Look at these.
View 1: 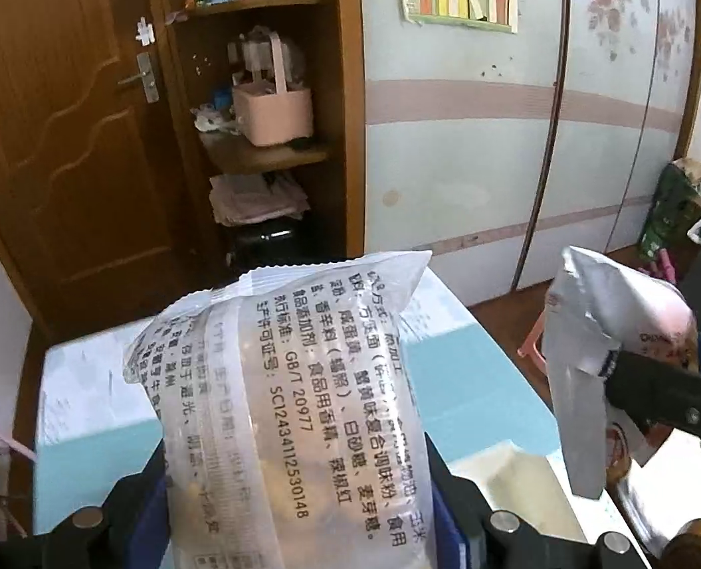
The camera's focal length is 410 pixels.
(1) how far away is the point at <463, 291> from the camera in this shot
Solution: 1.508 metres.
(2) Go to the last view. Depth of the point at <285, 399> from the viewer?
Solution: 0.087 metres.
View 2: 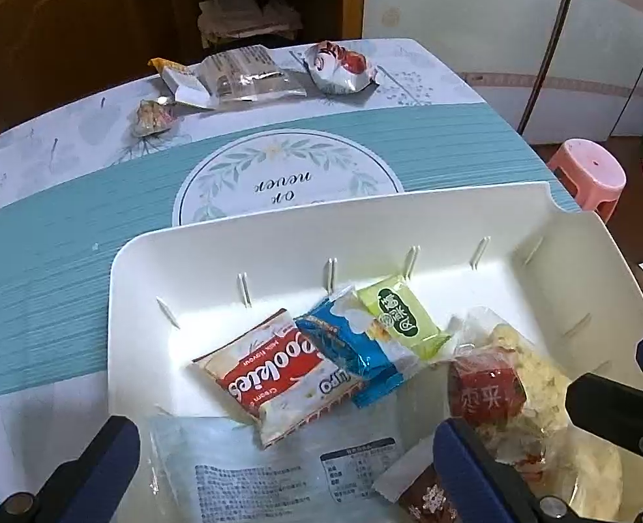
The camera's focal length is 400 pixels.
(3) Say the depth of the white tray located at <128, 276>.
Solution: 0.201 metres.
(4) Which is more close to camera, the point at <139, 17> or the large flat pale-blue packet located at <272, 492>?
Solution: The large flat pale-blue packet located at <272, 492>.
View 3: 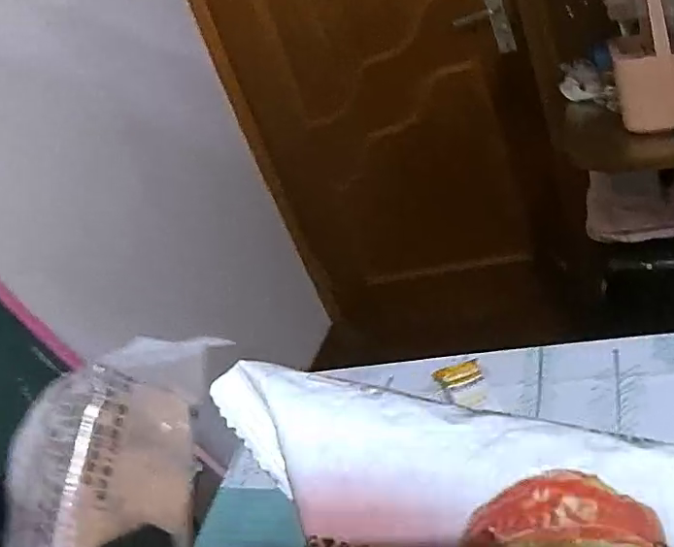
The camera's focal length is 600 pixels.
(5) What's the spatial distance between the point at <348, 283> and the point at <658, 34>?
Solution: 1.300 metres.
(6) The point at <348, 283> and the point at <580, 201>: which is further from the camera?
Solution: The point at <348, 283>.
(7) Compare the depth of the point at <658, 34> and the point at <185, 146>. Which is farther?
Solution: The point at <185, 146>.
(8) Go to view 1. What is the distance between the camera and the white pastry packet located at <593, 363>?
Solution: 0.121 metres.
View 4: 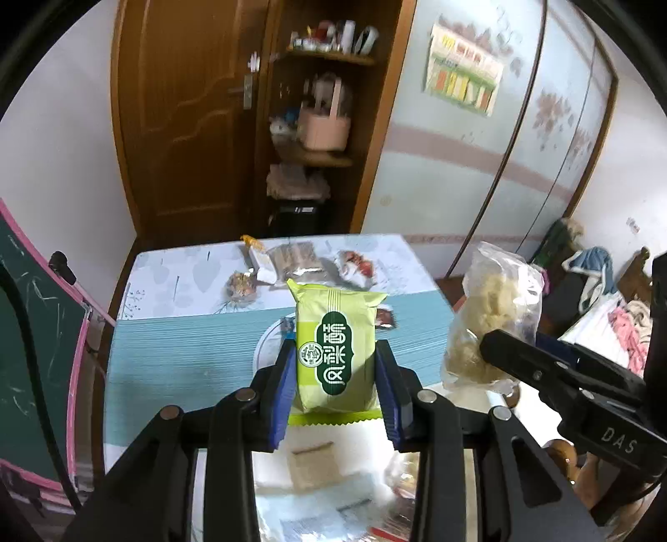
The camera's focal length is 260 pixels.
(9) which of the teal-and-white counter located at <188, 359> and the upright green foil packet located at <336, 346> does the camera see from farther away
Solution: The teal-and-white counter.
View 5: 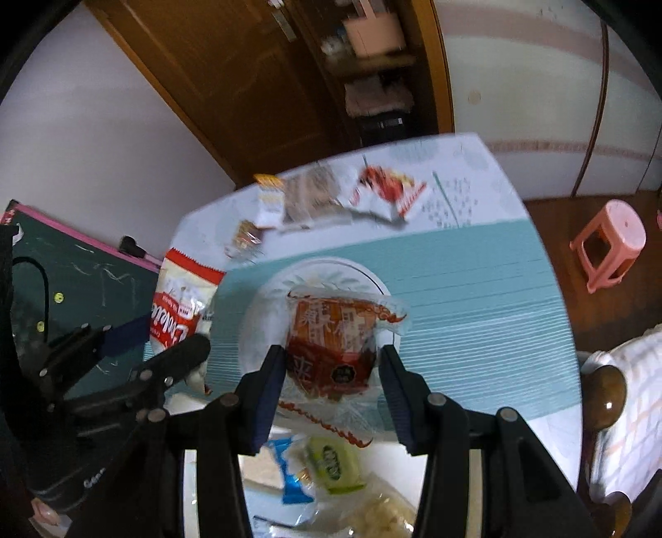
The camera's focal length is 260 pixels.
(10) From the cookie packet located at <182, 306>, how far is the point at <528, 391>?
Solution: 0.291 metres.
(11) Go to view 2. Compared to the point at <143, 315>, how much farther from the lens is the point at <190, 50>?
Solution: 1.083 metres.
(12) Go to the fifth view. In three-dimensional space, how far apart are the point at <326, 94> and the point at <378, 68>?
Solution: 0.651 metres.
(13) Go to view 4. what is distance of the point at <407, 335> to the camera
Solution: 0.431 metres.
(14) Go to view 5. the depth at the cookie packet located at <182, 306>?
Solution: 0.124 metres.
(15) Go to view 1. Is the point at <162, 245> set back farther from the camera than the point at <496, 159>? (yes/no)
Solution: Yes.
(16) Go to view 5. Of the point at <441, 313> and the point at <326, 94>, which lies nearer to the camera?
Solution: The point at <441, 313>.
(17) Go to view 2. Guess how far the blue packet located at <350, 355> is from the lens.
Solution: 0.227 metres.
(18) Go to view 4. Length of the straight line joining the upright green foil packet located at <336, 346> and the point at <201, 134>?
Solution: 1.453 metres.
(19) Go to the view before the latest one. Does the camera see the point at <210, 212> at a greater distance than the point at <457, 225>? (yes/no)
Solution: Yes.
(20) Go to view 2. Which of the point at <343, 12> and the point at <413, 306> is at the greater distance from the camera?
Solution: The point at <343, 12>.
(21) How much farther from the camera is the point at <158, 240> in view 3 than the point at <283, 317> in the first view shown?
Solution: 1.301 metres.
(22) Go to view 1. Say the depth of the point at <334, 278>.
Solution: 0.111 metres.
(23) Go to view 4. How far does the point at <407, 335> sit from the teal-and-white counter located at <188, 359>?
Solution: 0.366 metres.
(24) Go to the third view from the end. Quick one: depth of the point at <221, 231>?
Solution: 1.612 metres.
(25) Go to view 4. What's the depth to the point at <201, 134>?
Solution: 1.078 metres.
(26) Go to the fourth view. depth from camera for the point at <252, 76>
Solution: 0.929 metres.
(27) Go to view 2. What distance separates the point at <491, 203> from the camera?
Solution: 0.250 metres.
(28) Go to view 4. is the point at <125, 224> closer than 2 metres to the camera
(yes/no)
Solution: Yes.
